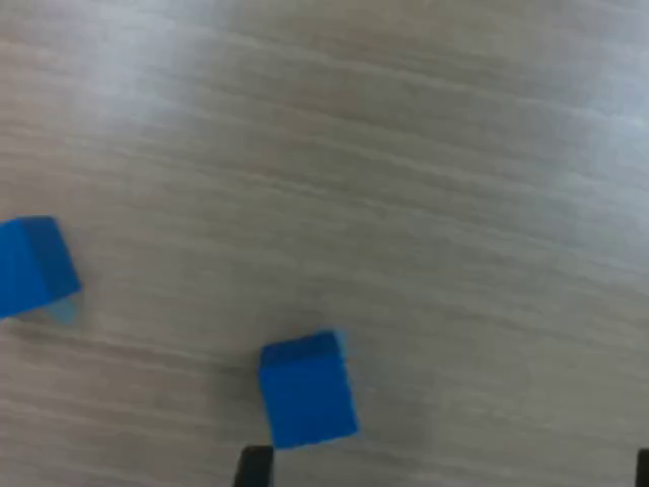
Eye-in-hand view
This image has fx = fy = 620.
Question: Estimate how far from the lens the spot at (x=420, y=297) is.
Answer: roughly 20.4 cm

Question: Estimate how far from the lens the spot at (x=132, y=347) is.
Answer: roughly 20.2 cm

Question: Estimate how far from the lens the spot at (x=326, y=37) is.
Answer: roughly 19.5 cm

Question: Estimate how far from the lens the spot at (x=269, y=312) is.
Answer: roughly 20.3 cm

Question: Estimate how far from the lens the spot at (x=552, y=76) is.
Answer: roughly 19.9 cm

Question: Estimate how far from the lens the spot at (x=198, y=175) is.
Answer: roughly 19.7 cm

